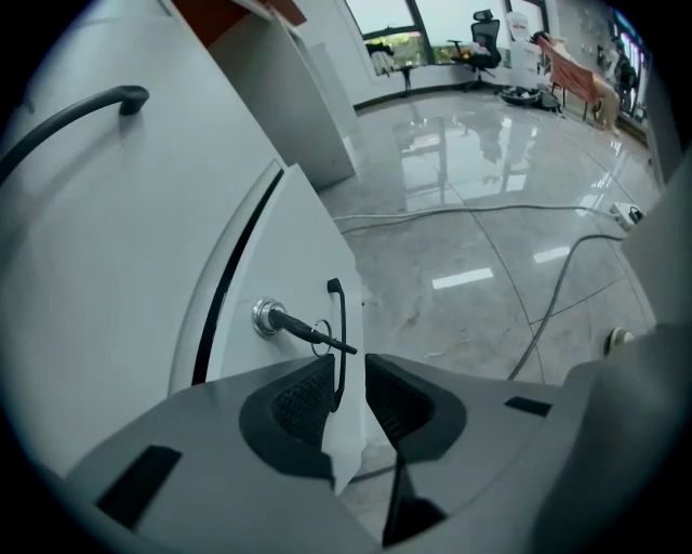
Prompt: Let me know the depth of the point at (373, 174). Roughly is fine.
Response: Looks like 58 centimetres.

Prompt: Tell me the distance between the camera and the point at (228, 321). Roughly is fine.
Response: Maybe 8 centimetres.

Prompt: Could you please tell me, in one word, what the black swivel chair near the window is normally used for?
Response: Sitting

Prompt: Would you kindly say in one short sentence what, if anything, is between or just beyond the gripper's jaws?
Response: A key sticking out of a lock on a white door or drawer front, along with a dark handle, is just beyond the open jaws.

Prompt: What's the camera's distance to the spot at (308, 228)? Roughly is fine.
Response: Around 15 centimetres.

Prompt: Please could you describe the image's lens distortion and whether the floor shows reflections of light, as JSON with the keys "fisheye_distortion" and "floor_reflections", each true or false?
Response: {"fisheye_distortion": true, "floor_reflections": true}

